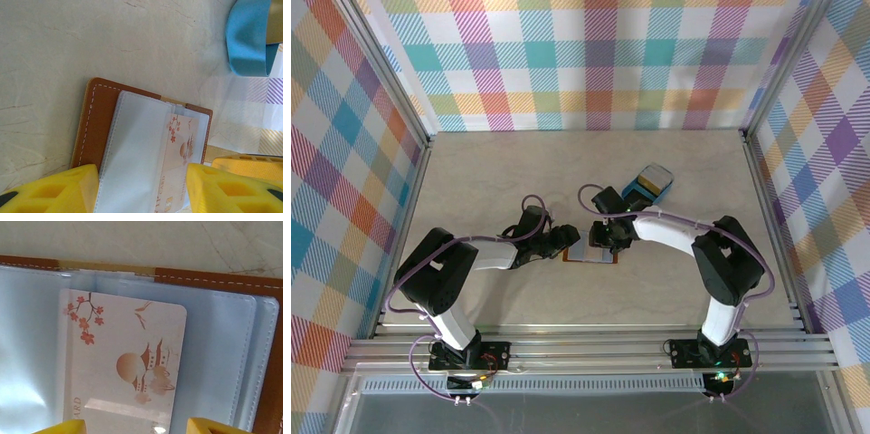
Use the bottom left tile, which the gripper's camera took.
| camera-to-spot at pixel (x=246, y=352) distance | 100 mm |
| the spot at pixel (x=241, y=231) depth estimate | 102 mm |
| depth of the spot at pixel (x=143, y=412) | 116 mm |
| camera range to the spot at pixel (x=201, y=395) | 108 mm |
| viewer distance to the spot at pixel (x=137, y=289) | 108 mm |
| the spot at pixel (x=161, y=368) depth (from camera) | 110 mm |
